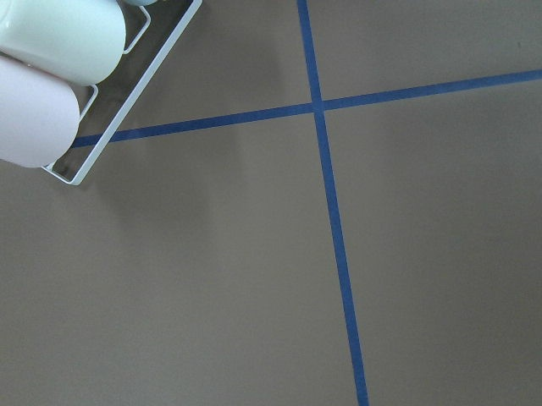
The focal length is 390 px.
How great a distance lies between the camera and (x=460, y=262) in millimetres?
373

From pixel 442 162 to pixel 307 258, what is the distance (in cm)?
15.9

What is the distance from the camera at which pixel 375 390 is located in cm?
36.8

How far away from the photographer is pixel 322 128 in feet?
1.26

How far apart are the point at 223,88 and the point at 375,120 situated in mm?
153

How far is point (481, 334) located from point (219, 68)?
1.174 feet

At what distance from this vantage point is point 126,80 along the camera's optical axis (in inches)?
15.33

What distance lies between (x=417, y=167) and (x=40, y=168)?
0.37m

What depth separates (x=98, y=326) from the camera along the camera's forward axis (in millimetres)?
377

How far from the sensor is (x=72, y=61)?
28.0cm

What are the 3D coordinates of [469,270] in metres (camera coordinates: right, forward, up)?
(0.187, 0.372, -0.062)

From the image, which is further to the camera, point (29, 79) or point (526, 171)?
point (526, 171)

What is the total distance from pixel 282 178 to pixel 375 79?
0.13 m

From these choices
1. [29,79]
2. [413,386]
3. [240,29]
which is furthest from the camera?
[240,29]

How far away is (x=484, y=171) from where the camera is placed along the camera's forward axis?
1.240ft

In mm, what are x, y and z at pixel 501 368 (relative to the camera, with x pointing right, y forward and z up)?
(215, 366, -152)

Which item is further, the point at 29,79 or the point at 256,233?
the point at 256,233

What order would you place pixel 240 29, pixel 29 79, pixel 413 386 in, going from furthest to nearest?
1. pixel 240 29
2. pixel 413 386
3. pixel 29 79

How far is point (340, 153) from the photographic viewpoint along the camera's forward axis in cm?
38.3

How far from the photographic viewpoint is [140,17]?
390mm

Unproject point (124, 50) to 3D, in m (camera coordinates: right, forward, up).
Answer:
(-0.143, 0.385, 0.152)

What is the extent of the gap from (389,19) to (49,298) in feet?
1.41
